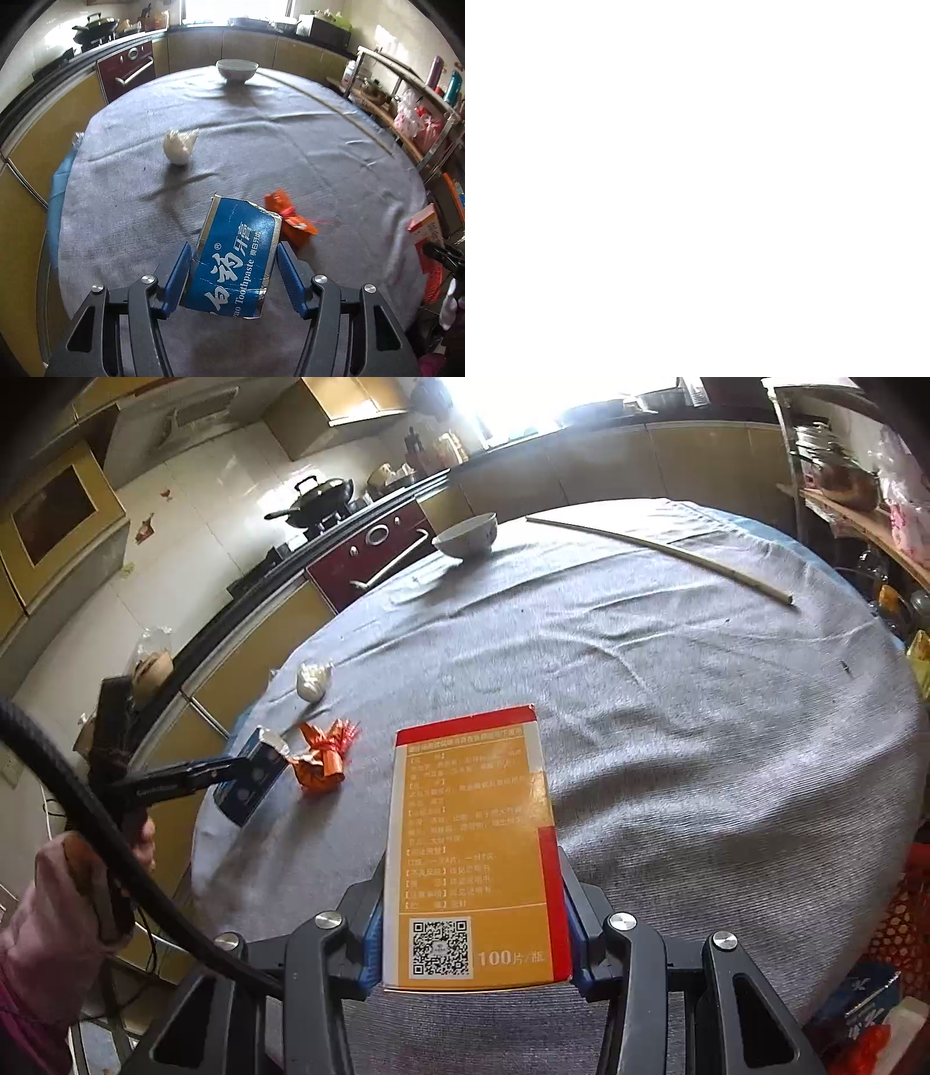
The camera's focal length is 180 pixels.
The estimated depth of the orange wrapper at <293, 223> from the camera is seventeen centimetres.
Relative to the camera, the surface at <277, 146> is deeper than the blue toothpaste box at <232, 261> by seventeen centimetres.
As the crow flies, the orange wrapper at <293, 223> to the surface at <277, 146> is fifteen centimetres.
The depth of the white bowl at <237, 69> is thirty-seven centimetres.
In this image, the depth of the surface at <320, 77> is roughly one hundred eighteen centimetres.
